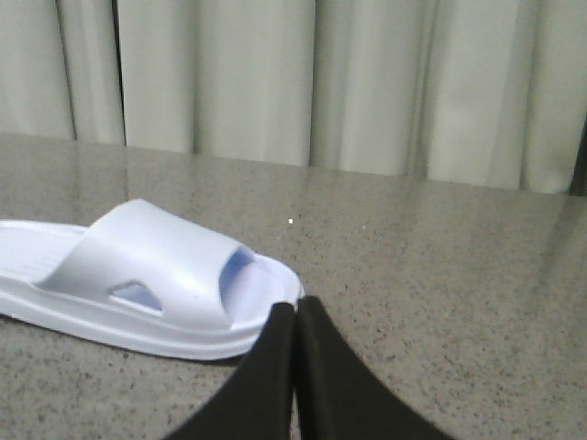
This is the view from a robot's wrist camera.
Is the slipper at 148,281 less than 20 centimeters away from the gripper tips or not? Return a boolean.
True
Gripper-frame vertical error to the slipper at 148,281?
Down by 5.2 centimeters
